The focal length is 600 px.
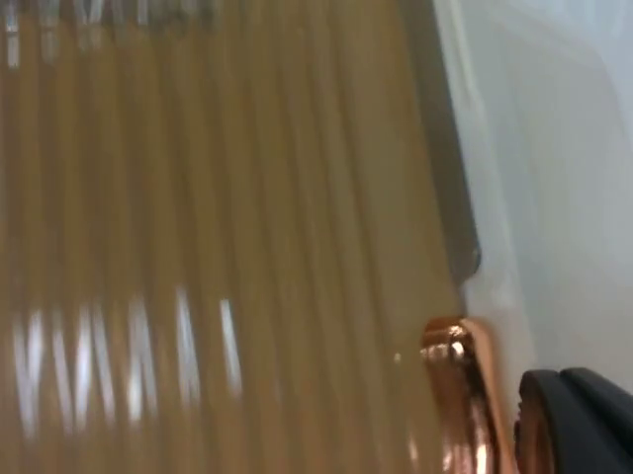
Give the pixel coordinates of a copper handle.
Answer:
(450,395)

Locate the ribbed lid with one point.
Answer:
[218,247]

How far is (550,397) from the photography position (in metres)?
0.106
